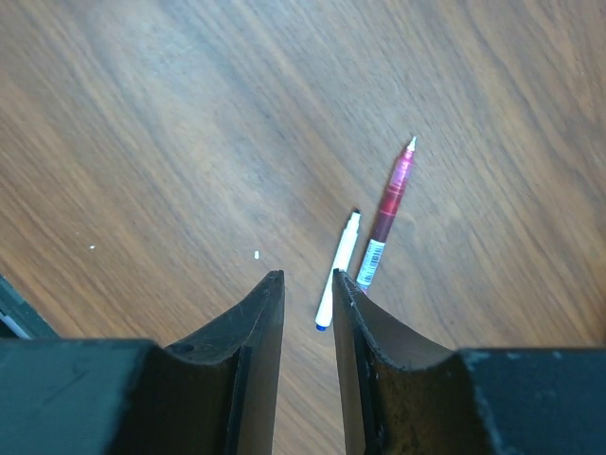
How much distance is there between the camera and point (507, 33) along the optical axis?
20.0cm

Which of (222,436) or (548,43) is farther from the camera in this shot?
(548,43)

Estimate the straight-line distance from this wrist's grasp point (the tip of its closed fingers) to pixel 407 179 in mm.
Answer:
104

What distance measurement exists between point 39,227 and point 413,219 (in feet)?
0.805

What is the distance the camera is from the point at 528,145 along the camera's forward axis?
216 mm

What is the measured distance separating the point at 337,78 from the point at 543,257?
0.559ft

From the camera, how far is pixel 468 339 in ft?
0.839

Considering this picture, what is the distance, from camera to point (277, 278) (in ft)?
0.439

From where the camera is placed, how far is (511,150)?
0.713 ft

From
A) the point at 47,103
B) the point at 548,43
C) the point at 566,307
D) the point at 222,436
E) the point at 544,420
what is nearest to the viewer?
the point at 544,420

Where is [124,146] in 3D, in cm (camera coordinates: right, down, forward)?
(-11.4, -5.3, 22.7)

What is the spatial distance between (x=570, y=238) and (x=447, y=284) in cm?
8.0

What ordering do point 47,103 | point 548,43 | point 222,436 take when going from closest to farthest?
point 222,436
point 548,43
point 47,103

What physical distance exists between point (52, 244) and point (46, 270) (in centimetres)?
2.1

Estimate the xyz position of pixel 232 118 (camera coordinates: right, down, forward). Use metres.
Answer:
(-0.046, -0.068, 0.219)

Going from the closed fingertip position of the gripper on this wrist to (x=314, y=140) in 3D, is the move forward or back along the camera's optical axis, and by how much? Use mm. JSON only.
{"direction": "forward", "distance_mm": 71}

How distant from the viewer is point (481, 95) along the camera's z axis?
20.9 cm

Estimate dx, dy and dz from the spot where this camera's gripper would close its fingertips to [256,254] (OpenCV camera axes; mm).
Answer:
(-34, -4, 95)

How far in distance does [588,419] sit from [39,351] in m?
0.048

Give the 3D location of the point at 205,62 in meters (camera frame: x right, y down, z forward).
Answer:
(-0.059, -0.097, 0.210)

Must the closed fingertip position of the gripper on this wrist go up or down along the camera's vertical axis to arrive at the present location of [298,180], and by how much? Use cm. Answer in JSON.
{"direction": "up", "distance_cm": 5.0}

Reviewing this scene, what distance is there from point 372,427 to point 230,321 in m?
0.043

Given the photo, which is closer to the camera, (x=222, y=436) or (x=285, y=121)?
(x=222, y=436)

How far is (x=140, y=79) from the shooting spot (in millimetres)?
215

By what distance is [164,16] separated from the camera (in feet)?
0.670

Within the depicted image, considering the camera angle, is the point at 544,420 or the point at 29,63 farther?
the point at 29,63

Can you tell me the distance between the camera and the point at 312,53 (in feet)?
0.678
